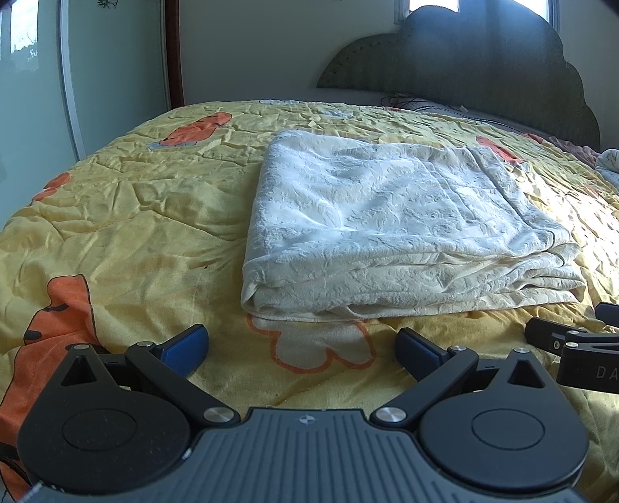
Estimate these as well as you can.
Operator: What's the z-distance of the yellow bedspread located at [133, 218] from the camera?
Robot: 23.8 centimeters
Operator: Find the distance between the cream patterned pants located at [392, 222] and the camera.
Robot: 21.7 centimeters
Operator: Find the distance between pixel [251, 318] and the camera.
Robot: 15.4 centimeters
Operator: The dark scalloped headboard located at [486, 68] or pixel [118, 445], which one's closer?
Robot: pixel [118, 445]
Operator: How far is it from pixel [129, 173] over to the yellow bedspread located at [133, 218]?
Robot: 12.8 centimeters
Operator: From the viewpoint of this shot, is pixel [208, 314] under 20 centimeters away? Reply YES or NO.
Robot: YES
